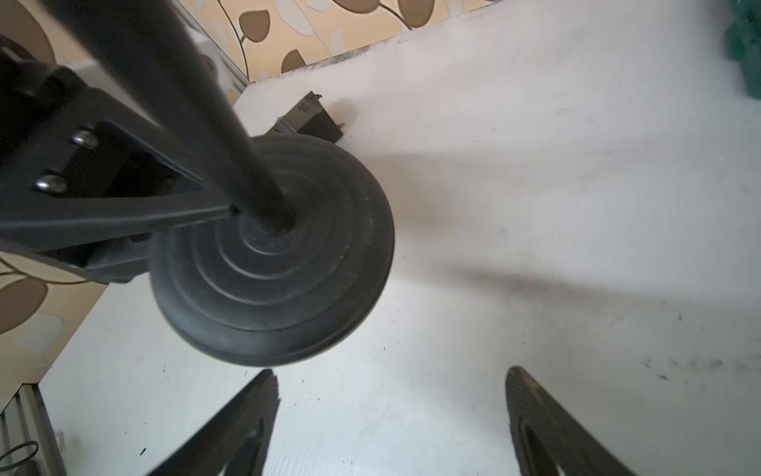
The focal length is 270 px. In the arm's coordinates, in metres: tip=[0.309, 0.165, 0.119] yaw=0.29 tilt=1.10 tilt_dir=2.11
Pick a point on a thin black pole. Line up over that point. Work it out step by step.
Thin black pole: at (133, 33)
Where the gripper would land: (459, 403)
Gap right in the image ≈ 0.000 m
Gap up in the image ≈ 0.039 m
Image right, in the arm's axes = (cos(yaw), sin(yaw)) = (cos(0.29), sin(0.29)) = (0.958, 0.286)
Image up, in the arm's axes = (-sin(yaw), cos(yaw)) = (-0.286, 0.958)
Move = gap right × image right + gap up × image up = 0.000 × (0.958, 0.286) + 0.039 × (-0.286, 0.958) = (-0.011, 0.037) m
New position = tip + move = (0.309, 0.165) + (-0.011, 0.037) = (0.298, 0.202) m
Distance to move = √((-0.011)² + 0.037²) = 0.039 m
Lined up before moving (within 0.02 m)? 0.039 ≥ 0.02, so no
